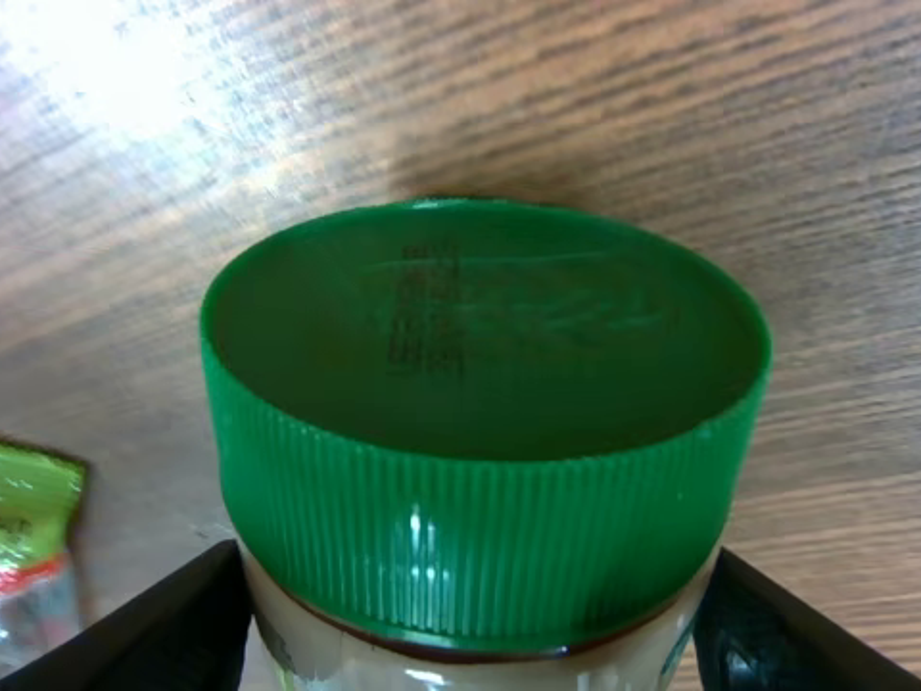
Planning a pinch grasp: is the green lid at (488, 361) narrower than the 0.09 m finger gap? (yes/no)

Yes.

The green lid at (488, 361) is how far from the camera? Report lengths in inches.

2.6 in.

